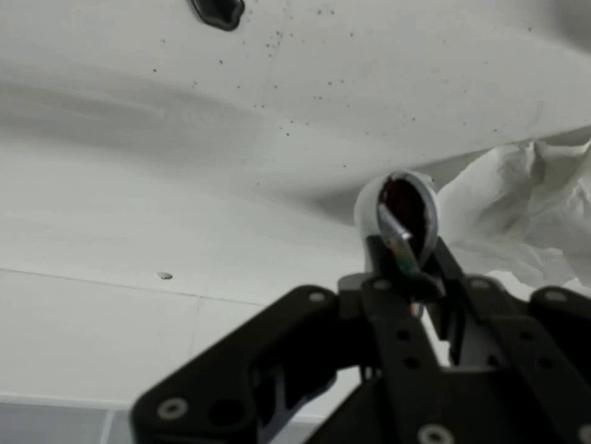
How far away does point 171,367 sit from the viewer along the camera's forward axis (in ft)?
1.320

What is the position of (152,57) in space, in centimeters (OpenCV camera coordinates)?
(-7.1, -8.2, 22.9)

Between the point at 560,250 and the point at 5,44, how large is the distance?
328 mm

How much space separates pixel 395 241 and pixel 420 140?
0.131 metres

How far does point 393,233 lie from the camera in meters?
0.159

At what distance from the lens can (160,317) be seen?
0.422 m

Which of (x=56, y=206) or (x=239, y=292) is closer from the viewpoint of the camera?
(x=56, y=206)

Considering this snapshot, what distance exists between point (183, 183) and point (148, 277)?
143mm

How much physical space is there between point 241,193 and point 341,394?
0.773ft

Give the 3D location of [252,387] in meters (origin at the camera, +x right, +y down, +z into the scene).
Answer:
(-0.009, 0.033, 0.092)

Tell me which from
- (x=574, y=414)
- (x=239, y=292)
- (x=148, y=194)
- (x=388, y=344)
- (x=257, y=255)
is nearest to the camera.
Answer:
(x=574, y=414)

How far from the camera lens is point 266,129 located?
265 mm

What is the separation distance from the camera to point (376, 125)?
0.259m

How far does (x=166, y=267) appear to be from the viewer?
0.400 m

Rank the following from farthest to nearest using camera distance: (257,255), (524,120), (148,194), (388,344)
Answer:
1. (257,255)
2. (148,194)
3. (524,120)
4. (388,344)

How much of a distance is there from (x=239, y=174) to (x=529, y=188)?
18.7 centimetres

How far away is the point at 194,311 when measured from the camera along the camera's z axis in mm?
434

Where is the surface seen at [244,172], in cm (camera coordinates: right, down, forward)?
(-3.3, -3.2, 29.6)

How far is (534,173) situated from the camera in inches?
10.80

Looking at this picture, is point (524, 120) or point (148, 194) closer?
point (524, 120)

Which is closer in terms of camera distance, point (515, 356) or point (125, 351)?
point (515, 356)

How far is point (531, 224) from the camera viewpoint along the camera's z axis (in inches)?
11.15
